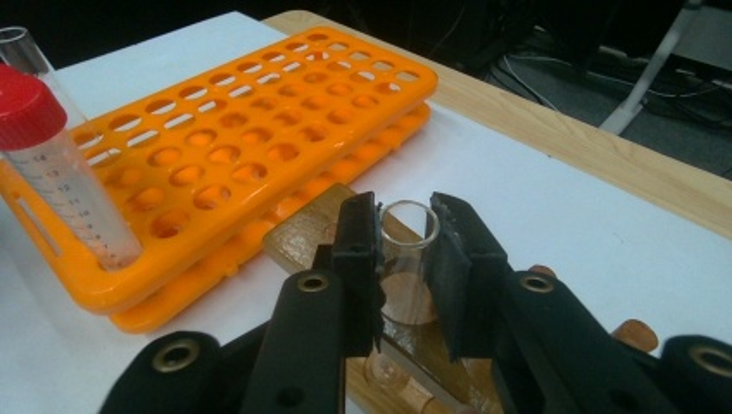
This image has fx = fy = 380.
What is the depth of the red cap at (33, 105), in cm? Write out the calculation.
Physical span ≈ 1.9 cm
Edge pixels: (33, 76), (33, 145)
Span in the image = 145 - 76 = 69 px
Distance = focal length · physical span / span in the image = 380 · 1.9 / 69 = 10.5 cm
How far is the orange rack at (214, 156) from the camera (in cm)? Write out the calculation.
Physical span ≈ 23.6 cm
Edge pixels: (48, 259), (436, 79)
Span in the image = √((436 - 48)² + (259 - 79)²) = 428 px
Distance = focal length · physical span / span in the image = 380 · 23.6 / 428 = 21.0 cm
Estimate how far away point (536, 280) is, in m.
0.07
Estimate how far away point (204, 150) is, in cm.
20.2
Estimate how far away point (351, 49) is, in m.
0.29
